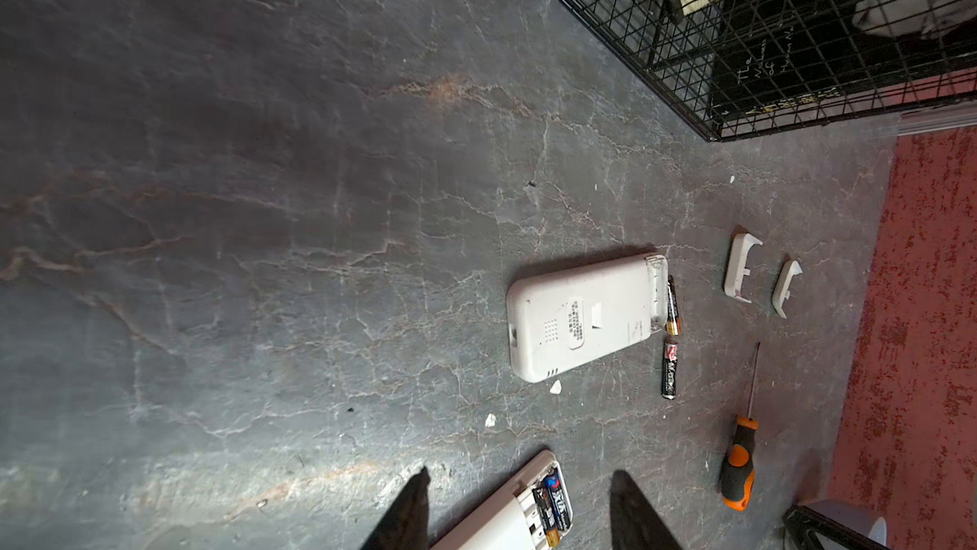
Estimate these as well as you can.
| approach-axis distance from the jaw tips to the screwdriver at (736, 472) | 181 millimeters. |
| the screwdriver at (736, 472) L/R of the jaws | Right. |
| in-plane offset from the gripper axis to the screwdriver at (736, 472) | 209 millimeters to the right, then 229 millimeters down. |
